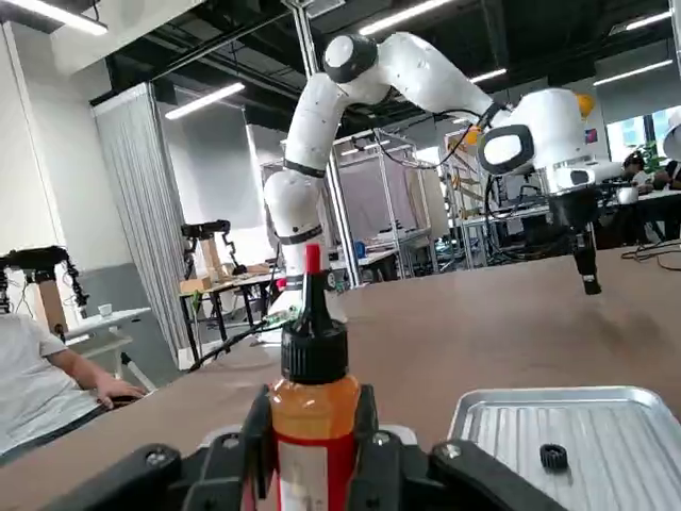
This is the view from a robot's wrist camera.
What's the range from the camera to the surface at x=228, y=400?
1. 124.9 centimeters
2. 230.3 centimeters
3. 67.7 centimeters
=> 3
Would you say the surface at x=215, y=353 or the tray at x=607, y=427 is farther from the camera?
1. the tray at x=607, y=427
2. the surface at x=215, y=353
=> 2
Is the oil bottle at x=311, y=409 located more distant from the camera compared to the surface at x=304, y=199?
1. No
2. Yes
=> 1
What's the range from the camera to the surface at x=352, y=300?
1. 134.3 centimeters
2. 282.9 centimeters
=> 1
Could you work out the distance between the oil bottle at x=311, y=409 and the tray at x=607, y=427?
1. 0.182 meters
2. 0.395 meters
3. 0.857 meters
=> 2
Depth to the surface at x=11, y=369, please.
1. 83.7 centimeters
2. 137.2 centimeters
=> 2
